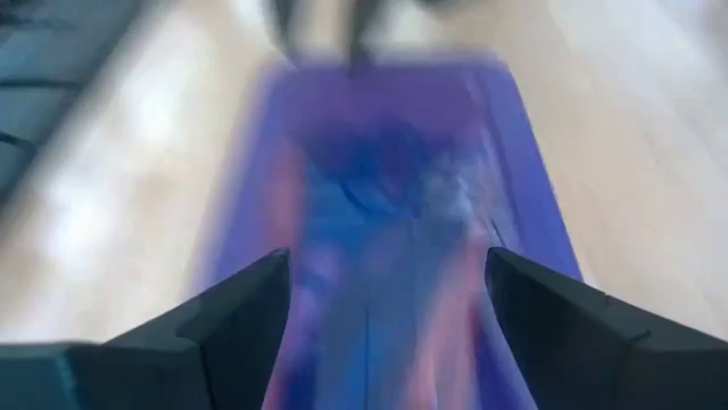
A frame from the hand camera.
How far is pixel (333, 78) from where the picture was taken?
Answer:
7.5 in
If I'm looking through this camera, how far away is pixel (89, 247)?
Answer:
7.8 in
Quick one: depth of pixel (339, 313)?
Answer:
6.5 in
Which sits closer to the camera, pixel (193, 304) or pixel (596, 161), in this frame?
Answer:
pixel (193, 304)
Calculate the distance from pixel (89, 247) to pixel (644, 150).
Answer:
12.6 in
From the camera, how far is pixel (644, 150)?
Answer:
8.5 in
